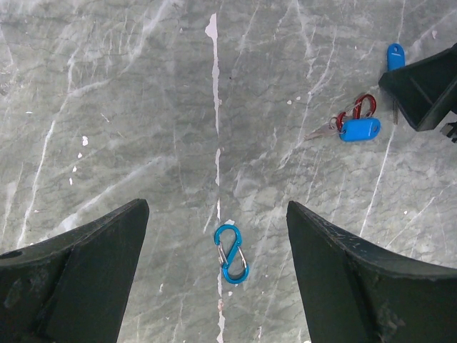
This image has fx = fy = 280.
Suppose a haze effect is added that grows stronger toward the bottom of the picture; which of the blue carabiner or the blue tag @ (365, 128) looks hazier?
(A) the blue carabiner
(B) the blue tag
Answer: A
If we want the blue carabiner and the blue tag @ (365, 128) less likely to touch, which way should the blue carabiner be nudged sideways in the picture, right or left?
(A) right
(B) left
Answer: B
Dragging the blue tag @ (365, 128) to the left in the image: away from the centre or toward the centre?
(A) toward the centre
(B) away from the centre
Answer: A
